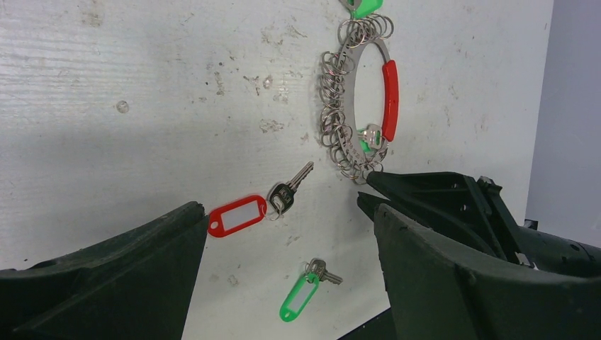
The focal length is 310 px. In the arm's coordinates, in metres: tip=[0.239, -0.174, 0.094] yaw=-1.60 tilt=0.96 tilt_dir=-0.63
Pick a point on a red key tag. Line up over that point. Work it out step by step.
Red key tag: at (234, 216)
Spot straight below the gripper: (215, 183)
Gap right in the picture ≈ 0.014 m
Gap up in the picture ≈ -0.026 m
Picture right, in the arm's axes = (cos(yaw), sin(yaw)) = (cos(-1.60), sin(-1.60)) = (-0.029, -1.000)
Picture up, in the arm's axes = (-sin(yaw), cos(yaw)) = (1.000, -0.029)
Move = gap right × picture right + gap up × picture up = 0.014 × (-0.029, -1.000) + (-0.026) × (1.000, -0.029) = (-0.026, -0.013) m
Target = tip + move = (0.239, -0.174) + (-0.026, -0.013) = (0.213, -0.187) m
Length of the move = √((-0.026)² + (-0.013)²) = 0.029 m
Lined up already (within 0.02 m)? 0.029 ≥ 0.02, so no
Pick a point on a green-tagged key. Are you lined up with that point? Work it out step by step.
Green-tagged key: at (303, 290)
Spot straight below the gripper: (215, 183)
Gap right in the picture ≈ 0.079 m
Gap up in the picture ≈ -0.108 m
Picture right, in the arm's axes = (cos(yaw), sin(yaw)) = (cos(-1.60), sin(-1.60)) = (-0.029, -1.000)
Picture up, in the arm's axes = (-sin(yaw), cos(yaw)) = (1.000, -0.029)
Move = gap right × picture right + gap up × picture up = 0.079 × (-0.029, -1.000) + (-0.108) × (1.000, -0.029) = (-0.110, -0.076) m
Target = tip + move = (0.239, -0.174) + (-0.110, -0.076) = (0.129, -0.250) m
Length of the move = √((-0.110)² + (-0.076)²) = 0.134 m
Lined up (within 0.02 m)? 0.134 ≥ 0.02, so no
